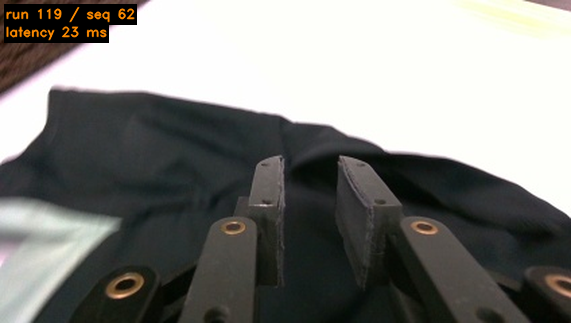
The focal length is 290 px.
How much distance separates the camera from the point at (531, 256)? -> approx. 5 inches
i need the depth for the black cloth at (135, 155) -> approx. 7 inches
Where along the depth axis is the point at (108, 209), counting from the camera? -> approx. 6 inches
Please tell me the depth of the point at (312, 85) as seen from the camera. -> approx. 9 inches
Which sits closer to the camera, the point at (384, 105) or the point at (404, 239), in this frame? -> the point at (404, 239)
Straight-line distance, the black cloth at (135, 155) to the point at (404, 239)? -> approx. 7 inches
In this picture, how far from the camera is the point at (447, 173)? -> approx. 6 inches
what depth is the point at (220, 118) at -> approx. 8 inches
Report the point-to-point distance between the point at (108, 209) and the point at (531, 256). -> approx. 8 inches
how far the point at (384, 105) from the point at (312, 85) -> approx. 2 inches
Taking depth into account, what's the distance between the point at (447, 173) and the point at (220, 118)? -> approx. 5 inches
